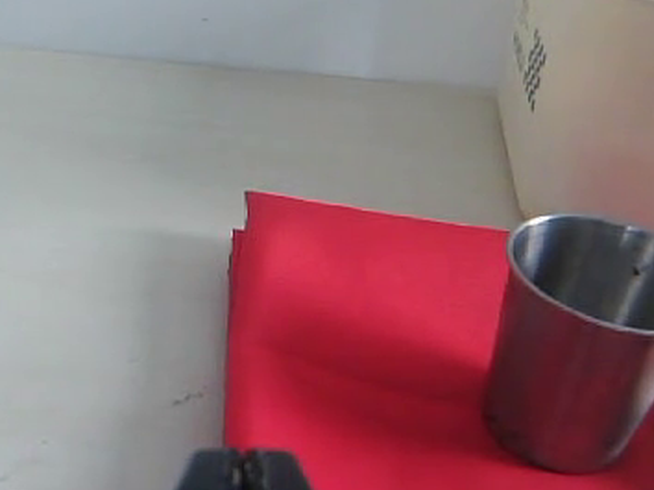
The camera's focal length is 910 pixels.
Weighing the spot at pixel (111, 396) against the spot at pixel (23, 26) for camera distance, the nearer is the spot at pixel (111, 396).
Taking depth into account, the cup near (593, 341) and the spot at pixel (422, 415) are 8.8 centimeters apart.
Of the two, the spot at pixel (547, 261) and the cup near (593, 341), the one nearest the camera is the cup near (593, 341).
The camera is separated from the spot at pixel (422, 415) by 38.6 centimeters.
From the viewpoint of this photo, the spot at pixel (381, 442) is 36.9 centimeters away.
